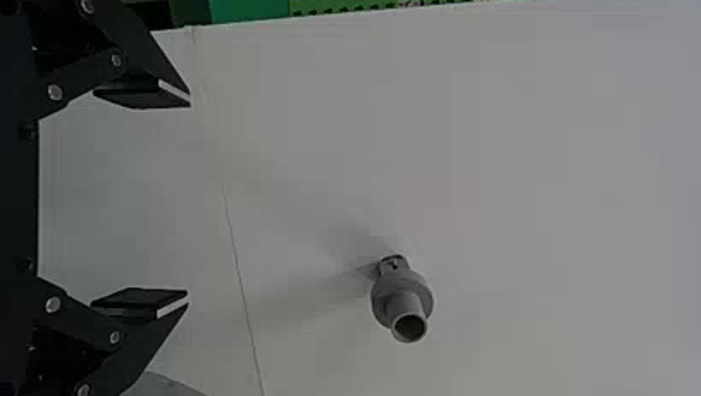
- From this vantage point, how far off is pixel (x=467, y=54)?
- 0.413 m.
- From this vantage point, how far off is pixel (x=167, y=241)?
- 0.462 m.
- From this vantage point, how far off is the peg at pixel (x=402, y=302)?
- 0.405 m.
